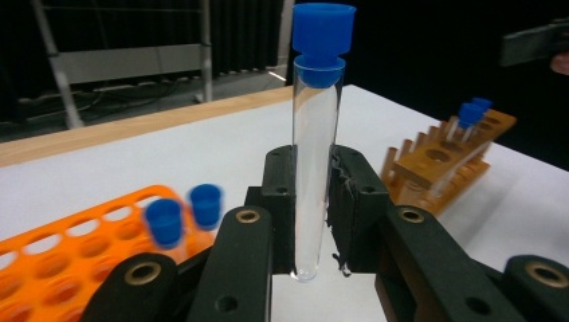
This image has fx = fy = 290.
1. If a robot correctly reported which side of the blue cap at x=163, y=212 the blue-capped tube at x=322, y=20 is on, what did it report, left or right?
Right
2. If this photo were mirrored by mistake, on which side of the blue cap at x=163, y=212 would the blue-capped tube at x=322, y=20 appear, left or right?
Left
3. Would it be incorrect to say the blue-capped tube at x=322, y=20 sits farther from the lens than the blue cap at x=163, y=212?
Yes
4. Treating the image as a 2D array with row 0 at the bottom, is the blue-capped tube at x=322, y=20 in a higher-numbered row than the blue cap at x=163, y=212?
Yes
